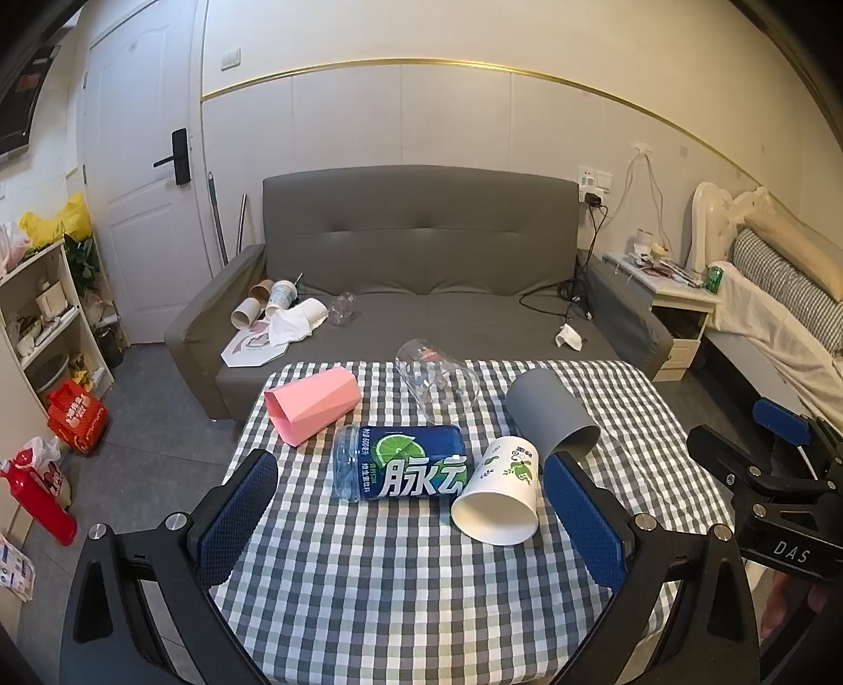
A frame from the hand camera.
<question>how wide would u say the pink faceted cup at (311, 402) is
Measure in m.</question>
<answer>about 0.058 m</answer>
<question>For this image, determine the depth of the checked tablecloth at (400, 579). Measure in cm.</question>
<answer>about 21.9 cm</answer>
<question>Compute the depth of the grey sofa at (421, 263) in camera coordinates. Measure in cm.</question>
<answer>about 107.3 cm</answer>
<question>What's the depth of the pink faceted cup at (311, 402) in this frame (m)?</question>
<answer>about 0.317 m</answer>
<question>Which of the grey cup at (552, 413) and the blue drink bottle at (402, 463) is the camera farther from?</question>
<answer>the grey cup</answer>
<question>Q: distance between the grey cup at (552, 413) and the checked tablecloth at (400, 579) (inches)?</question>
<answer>about 8.0 in</answer>
